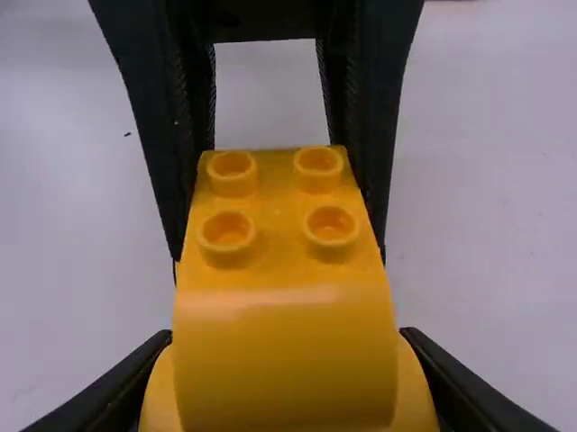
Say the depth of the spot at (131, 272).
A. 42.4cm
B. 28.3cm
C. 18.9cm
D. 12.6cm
D. 12.6cm
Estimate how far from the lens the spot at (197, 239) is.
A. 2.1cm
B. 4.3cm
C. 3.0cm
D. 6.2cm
D. 6.2cm
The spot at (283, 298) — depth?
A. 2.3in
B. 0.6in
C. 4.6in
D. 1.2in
A. 2.3in
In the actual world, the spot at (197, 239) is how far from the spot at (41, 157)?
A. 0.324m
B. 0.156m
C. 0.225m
B. 0.156m
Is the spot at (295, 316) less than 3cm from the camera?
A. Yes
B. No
B. No
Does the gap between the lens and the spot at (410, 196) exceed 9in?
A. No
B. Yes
A. No
